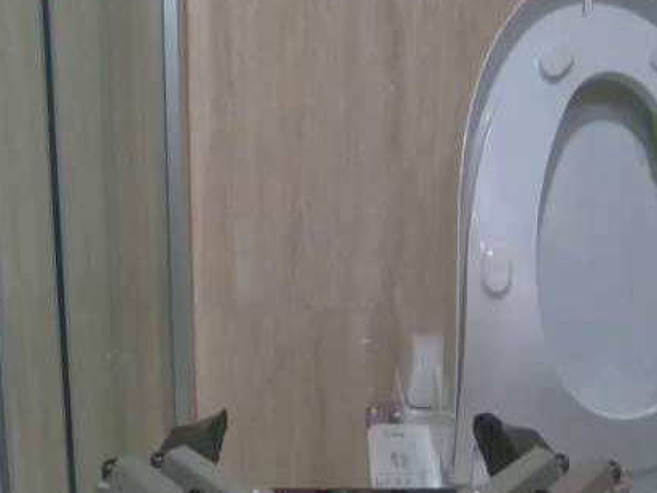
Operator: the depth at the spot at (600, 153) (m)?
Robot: 0.65
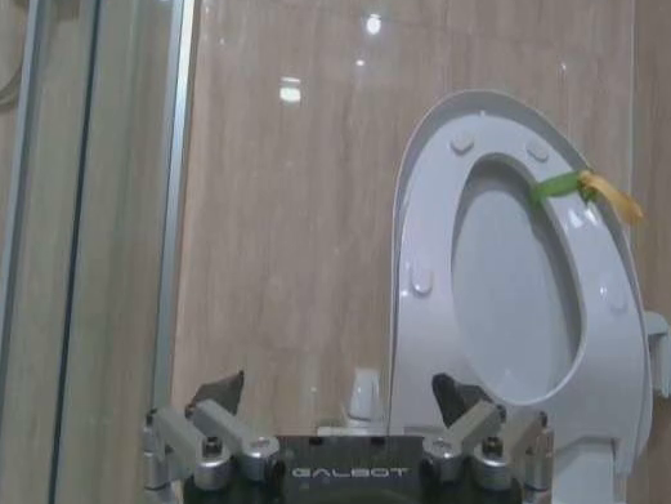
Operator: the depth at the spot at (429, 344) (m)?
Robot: 0.60
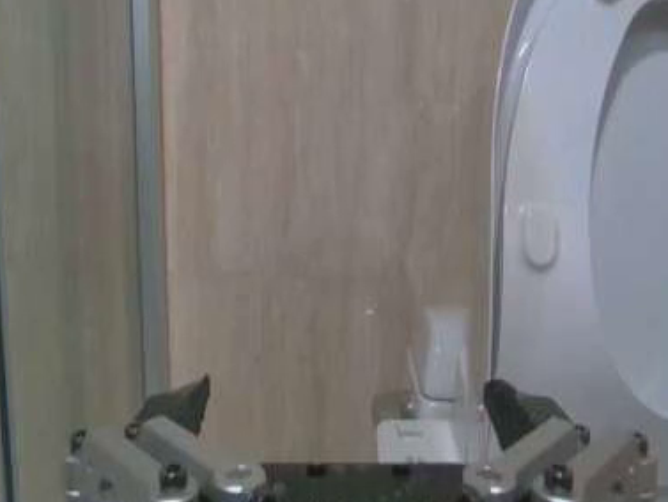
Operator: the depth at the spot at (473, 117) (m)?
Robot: 0.83
